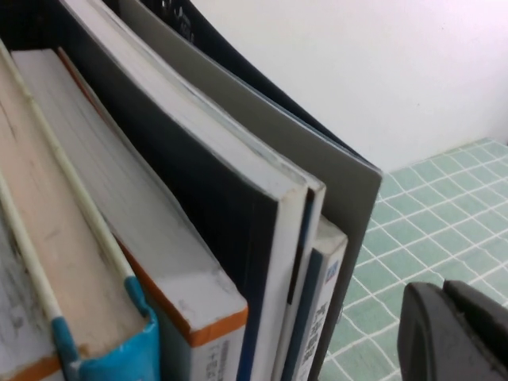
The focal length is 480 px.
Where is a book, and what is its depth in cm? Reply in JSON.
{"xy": [105, 329], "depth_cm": 11.3}
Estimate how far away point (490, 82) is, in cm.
71.5
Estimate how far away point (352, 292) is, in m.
0.551
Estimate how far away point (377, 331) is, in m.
0.513
